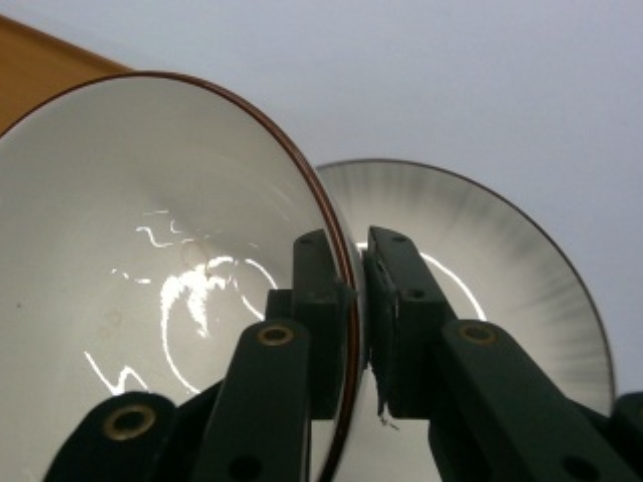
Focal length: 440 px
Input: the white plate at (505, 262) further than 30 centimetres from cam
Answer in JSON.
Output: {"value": false}
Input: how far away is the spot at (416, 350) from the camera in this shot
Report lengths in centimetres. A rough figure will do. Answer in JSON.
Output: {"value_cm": 8}
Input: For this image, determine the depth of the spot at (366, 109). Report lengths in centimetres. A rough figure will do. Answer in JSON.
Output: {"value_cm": 26}
